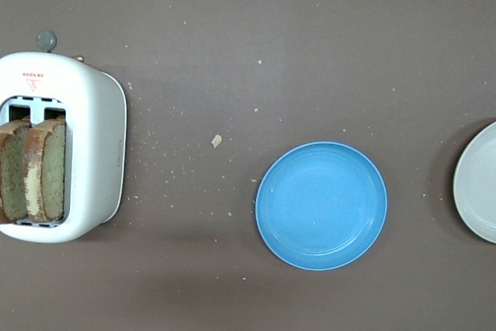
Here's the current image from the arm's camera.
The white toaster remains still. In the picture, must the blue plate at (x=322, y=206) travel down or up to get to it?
up
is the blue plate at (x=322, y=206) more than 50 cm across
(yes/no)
no
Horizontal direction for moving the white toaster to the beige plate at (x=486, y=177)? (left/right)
right
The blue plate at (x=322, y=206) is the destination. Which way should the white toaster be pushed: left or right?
right
